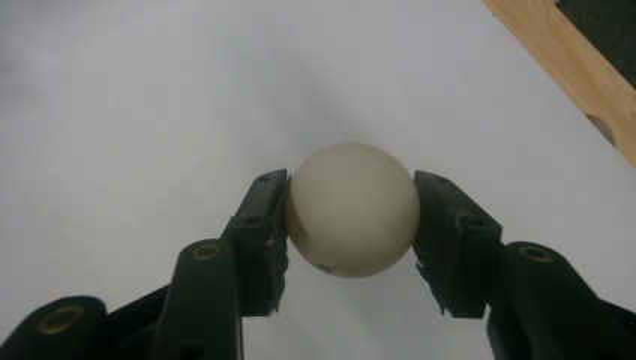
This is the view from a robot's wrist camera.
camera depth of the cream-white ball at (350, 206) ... 0.09 m
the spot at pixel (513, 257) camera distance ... 0.07 m
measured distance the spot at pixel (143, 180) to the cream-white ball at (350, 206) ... 0.19 m
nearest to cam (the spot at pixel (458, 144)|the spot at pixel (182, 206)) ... the spot at pixel (182, 206)
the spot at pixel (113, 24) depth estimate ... 0.24 m
